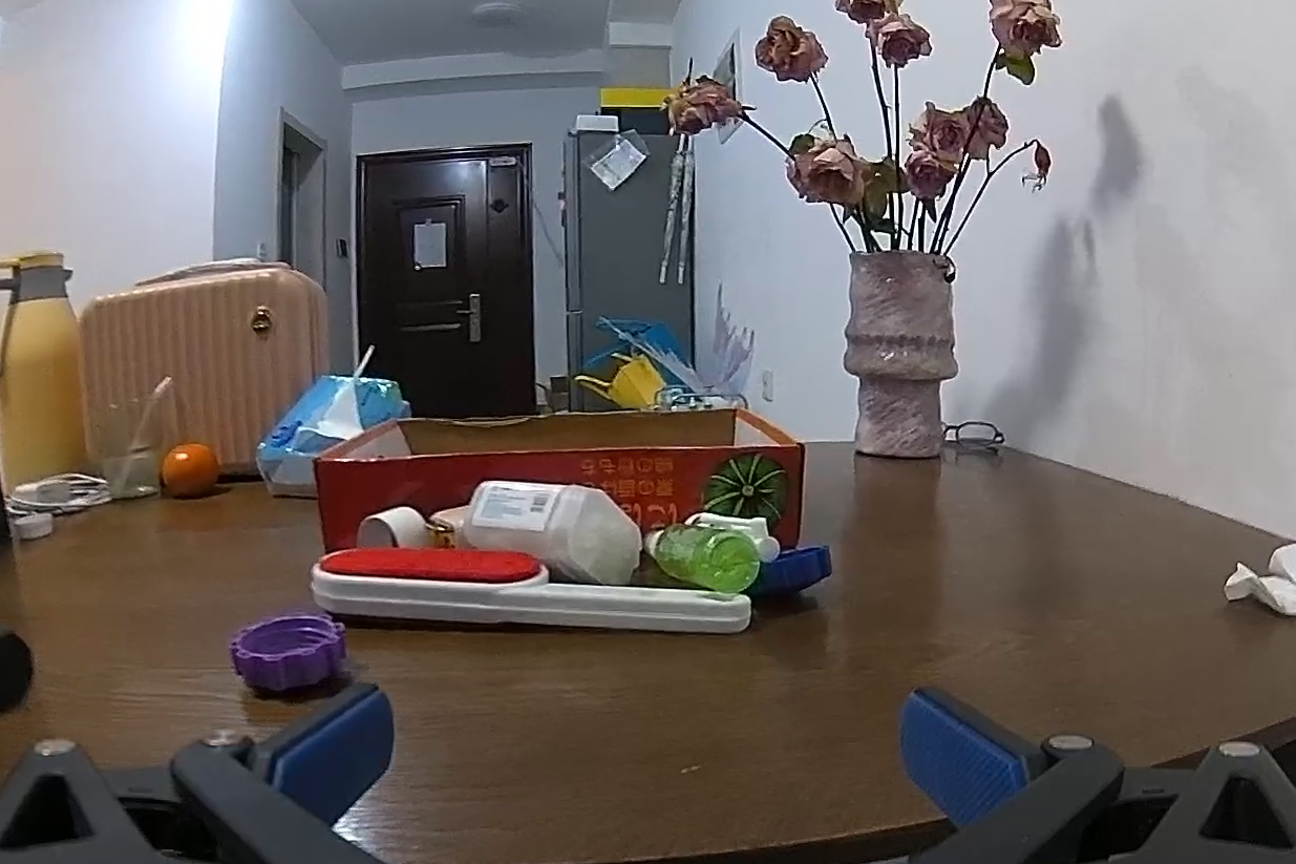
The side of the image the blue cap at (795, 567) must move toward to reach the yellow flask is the left.
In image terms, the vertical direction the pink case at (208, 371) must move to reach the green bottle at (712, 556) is down.
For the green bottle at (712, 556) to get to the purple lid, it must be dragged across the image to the left.
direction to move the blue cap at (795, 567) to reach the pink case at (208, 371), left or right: left
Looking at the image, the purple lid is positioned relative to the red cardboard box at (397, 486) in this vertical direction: down.
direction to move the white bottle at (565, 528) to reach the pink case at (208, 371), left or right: left
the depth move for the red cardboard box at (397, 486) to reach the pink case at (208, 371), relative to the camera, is farther
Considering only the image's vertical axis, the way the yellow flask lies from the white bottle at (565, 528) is up.
